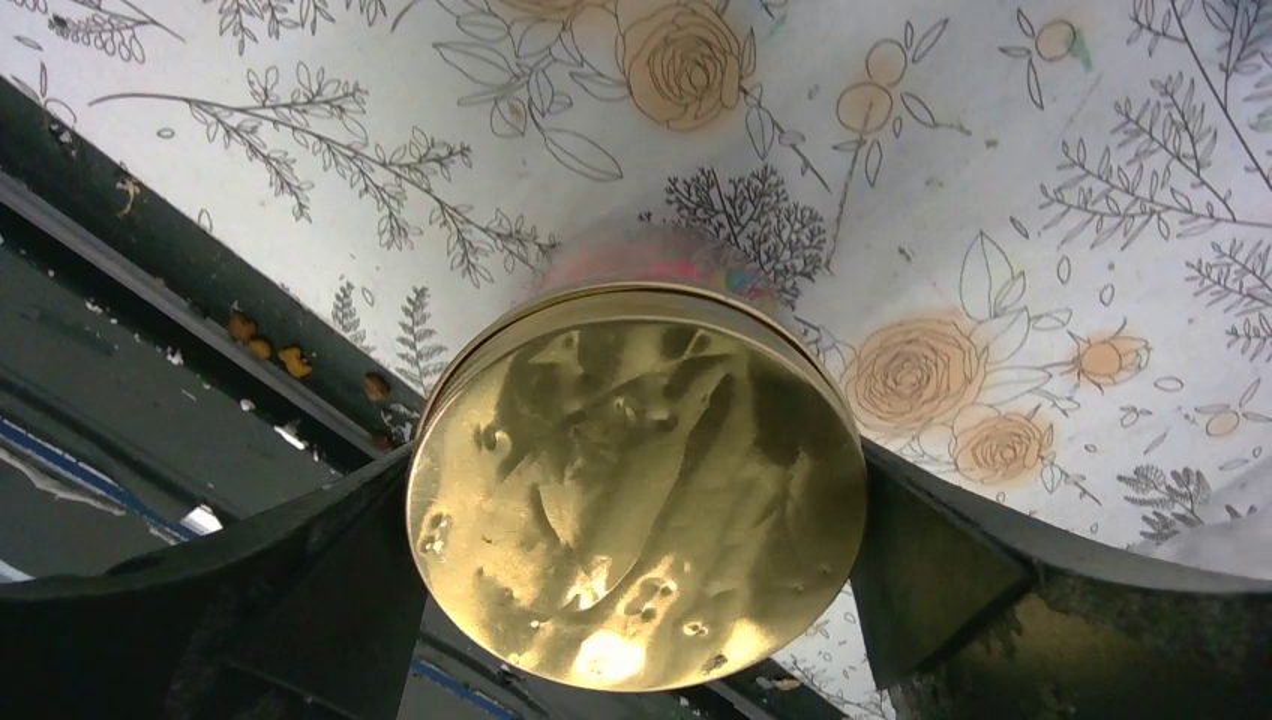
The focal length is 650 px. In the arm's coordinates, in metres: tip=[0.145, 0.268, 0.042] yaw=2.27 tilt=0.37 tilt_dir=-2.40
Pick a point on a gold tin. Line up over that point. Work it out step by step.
Gold tin: at (638, 491)
Spot straight below the gripper: (638, 447)
Offset right in the picture: about 0.001 m
Offset up in the picture: about 0.016 m (measured in the arm's xy plane; from this camera angle, the point appears below the landing spot)
Picture right, in the arm's axes = (cos(yaw), sin(yaw)) = (cos(2.27), sin(2.27)) = (-0.644, 0.765)
Picture up, in the arm's axes = (-sin(yaw), cos(yaw)) = (-0.765, -0.644)
Move = offset right * picture right + offset up * picture up = 0.001 * (-0.644, 0.765) + 0.016 * (-0.765, -0.644) = (-0.013, -0.010) m
New position = tip + move = (0.145, 0.268) + (-0.013, -0.010) = (0.132, 0.258) m
Length of the move = sqrt((-0.013)^2 + (-0.010)^2) = 0.016 m
Already lined up (within 0.02 m)? 0.016 < 0.02, so yes
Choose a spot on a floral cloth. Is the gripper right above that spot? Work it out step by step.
Floral cloth: at (978, 165)
Spot straight below the gripper: (638, 447)
Offset right in the picture: about 0.082 m
Offset up in the picture: about 0.055 m
Picture right, in the arm's axes = (cos(yaw), sin(yaw)) = (cos(2.27), sin(2.27)) = (-0.644, 0.765)
Picture up, in the arm's axes = (-sin(yaw), cos(yaw)) = (-0.765, -0.644)
Move = offset right * picture right + offset up * picture up = 0.082 * (-0.644, 0.765) + 0.055 * (-0.765, -0.644) = (-0.095, 0.027) m
New position = tip + move = (0.145, 0.268) + (-0.095, 0.027) = (0.050, 0.295) m
Length of the move = sqrt((-0.095)^2 + 0.027^2) = 0.099 m
Lined up (within 0.02 m)? 0.099 >= 0.02, so no
